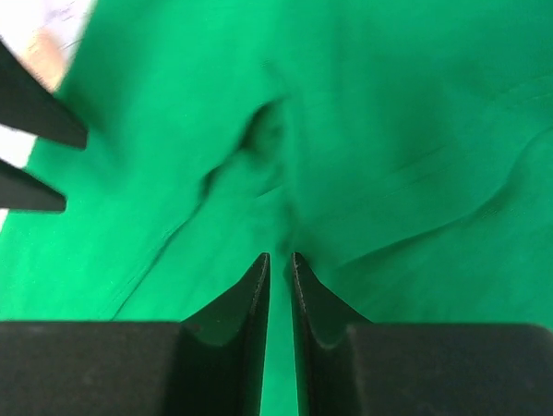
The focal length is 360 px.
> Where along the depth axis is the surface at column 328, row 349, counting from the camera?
4.1 cm.
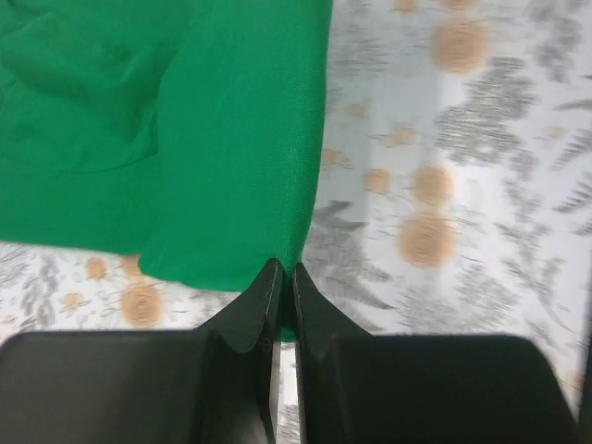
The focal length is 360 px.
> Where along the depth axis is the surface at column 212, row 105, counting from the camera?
26.9 cm.
